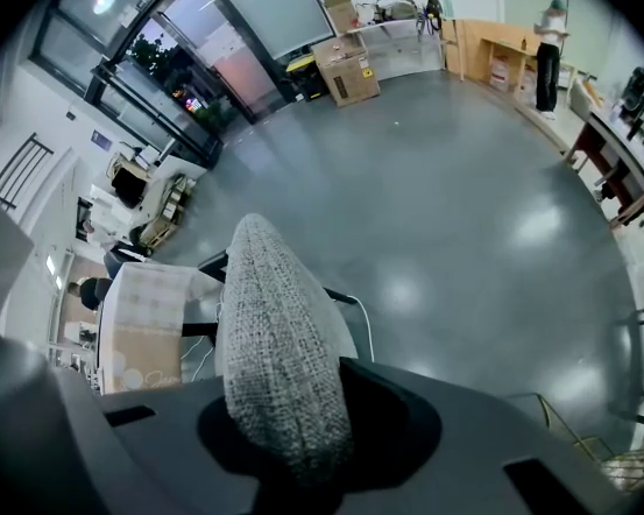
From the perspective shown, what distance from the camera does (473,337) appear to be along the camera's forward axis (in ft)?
1.887

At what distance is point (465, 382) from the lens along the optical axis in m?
0.509

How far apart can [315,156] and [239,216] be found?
2.857ft

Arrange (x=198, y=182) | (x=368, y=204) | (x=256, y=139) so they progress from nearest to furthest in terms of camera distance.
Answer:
(x=368, y=204) → (x=256, y=139) → (x=198, y=182)

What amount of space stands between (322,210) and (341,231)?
0.235 meters

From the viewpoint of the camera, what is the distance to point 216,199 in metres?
1.938

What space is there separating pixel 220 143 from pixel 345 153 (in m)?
2.739

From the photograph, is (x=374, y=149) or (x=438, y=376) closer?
(x=438, y=376)

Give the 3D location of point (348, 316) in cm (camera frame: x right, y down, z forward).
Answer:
(13.2, 28.8, 82.6)

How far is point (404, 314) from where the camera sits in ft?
2.407

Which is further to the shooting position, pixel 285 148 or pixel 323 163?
pixel 285 148

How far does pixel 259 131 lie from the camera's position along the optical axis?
2253 mm

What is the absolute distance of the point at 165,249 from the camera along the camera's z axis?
2189 mm

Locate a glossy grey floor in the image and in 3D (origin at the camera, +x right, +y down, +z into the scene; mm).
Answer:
(480, 205), at (878, -308, 772)

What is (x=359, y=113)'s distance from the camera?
4.863 feet

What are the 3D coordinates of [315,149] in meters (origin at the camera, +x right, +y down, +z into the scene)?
(-0.064, -0.985, 1.487)

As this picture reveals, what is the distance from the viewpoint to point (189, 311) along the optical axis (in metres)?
1.358

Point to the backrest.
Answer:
[276, 333]

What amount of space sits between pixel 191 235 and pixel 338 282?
2007mm
